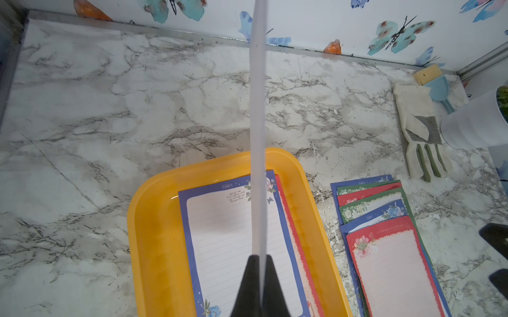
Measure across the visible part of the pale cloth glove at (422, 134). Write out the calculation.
Real span ≈ 23.0 cm
Edges: (413, 85), (430, 170)
Span in the image = sqrt((430 - 413)^2 + (170 - 85)^2) = 87 px
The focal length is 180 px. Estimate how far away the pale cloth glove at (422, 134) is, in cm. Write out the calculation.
Distance = focal length * real span / span in the image = 180 * 23.0 / 87 = 47.6 cm
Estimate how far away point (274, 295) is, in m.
0.066
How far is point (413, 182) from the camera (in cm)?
43.4
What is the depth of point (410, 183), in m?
0.430
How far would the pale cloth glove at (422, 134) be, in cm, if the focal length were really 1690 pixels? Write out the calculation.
Distance = focal length * real span / span in the image = 1690 * 23.0 / 87 = 446.8 cm
